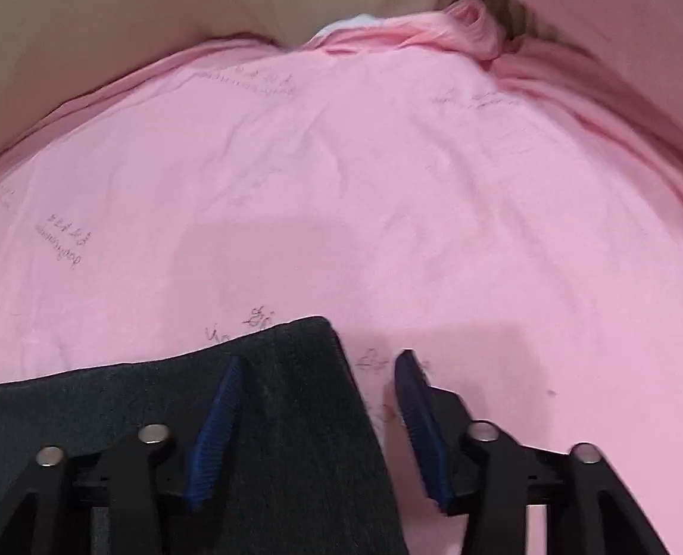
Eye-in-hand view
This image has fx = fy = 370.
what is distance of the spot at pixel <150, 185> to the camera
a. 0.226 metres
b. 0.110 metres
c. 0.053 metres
a.
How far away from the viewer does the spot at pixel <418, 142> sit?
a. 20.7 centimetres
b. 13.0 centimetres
a.
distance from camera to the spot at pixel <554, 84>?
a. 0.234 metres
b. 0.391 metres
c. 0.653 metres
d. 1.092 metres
a.
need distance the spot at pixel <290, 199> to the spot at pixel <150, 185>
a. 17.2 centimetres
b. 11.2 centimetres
b.
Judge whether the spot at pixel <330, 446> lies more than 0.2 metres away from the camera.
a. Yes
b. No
b.
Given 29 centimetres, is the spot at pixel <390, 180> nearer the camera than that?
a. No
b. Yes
b.
